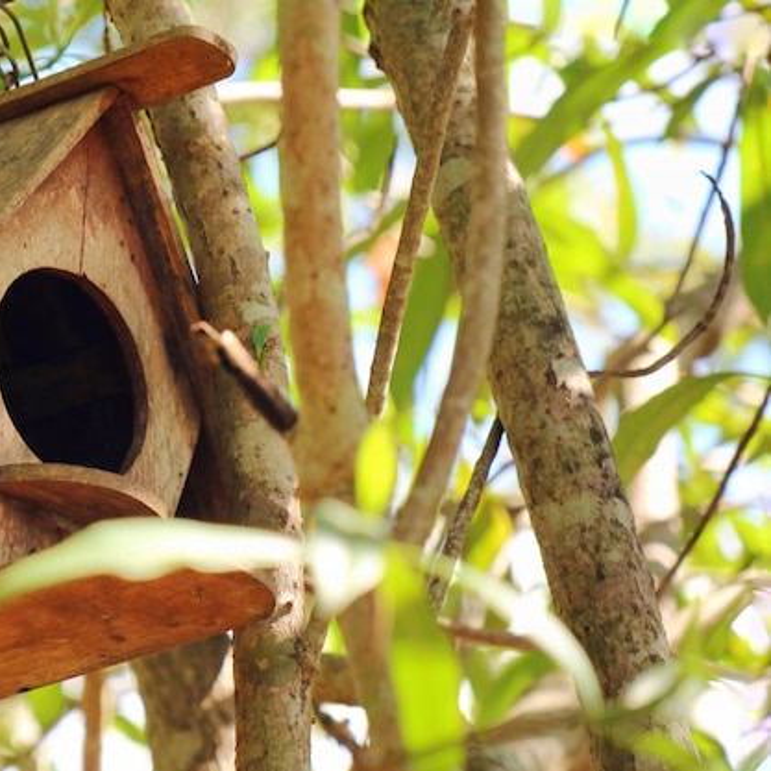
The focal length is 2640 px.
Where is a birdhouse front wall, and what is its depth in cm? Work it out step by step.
Position in the image: (74, 350)
Endpoints: (15, 557), (93, 132)
Size in pixels = √((93 − 15)² + (557 − 132)²) = 432 px
Physical size ≈ 16.7 cm
Distance = focal length × physical size ÷ size in pixels = 2640 × 16.7 ÷ 432 = 102.1 cm
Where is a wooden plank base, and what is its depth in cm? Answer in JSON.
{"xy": [39, 633], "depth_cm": 96.4}
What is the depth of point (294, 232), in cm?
71.9
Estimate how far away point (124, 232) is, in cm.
103.5
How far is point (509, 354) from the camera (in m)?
0.97
